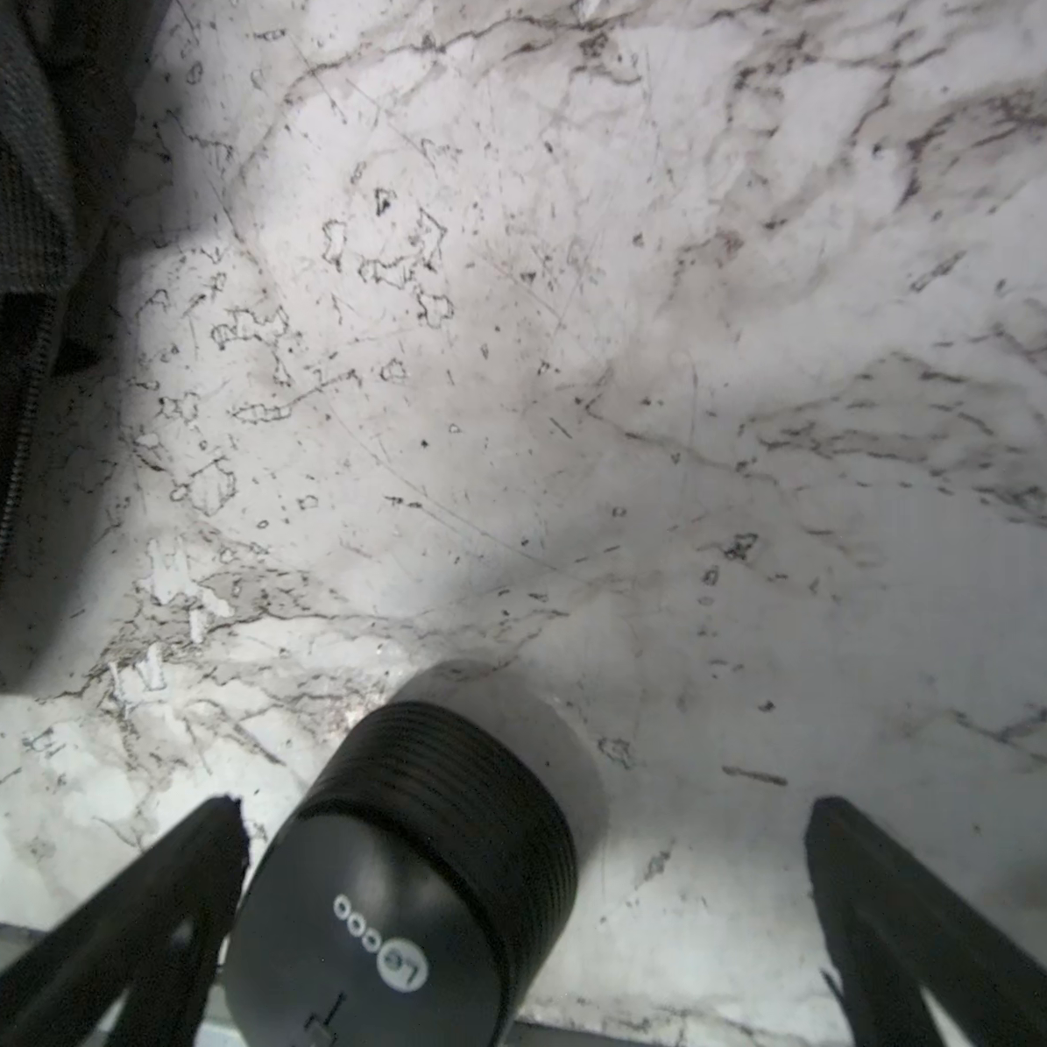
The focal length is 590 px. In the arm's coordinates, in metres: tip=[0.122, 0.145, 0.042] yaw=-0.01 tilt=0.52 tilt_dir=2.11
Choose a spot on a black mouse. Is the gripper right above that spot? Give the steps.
Black mouse: pixel (410, 898)
Spot straight below the gripper: (583, 764)
Error right in the picture ≈ -0.025 m
Error up in the picture ≈ -0.015 m
Picture right, in the arm's axes = (cos(yaw), sin(yaw)) = (cos(-0.01), sin(-0.01)) = (1.000, -0.010)
Picture up, in the arm's axes = (-sin(yaw), cos(yaw)) = (0.010, 1.000)
Move = error right × picture right + error up × picture up = -0.025 × (1.000, -0.010) + (-0.015) × (0.010, 1.000) = (-0.025, -0.015) m
Target = tip + move = (0.122, 0.145) + (-0.025, -0.015) = (0.097, 0.130) m
Length of the move = √((-0.025)² + (-0.015)²) = 0.029 m
Lined up (within 0.02 m)? 0.029 ≥ 0.02, so no
